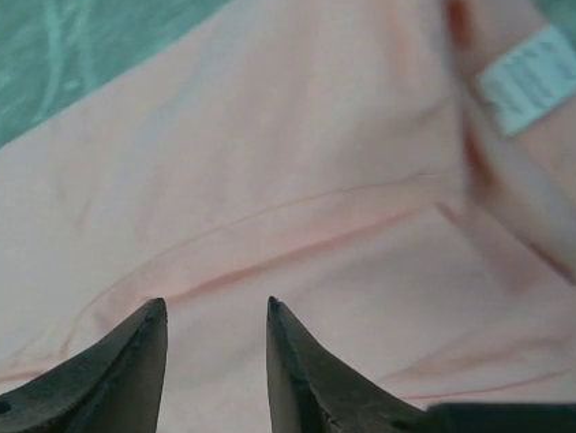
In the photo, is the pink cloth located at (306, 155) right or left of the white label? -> left
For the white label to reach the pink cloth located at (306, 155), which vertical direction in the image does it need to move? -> down
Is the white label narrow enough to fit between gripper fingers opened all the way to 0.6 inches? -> no
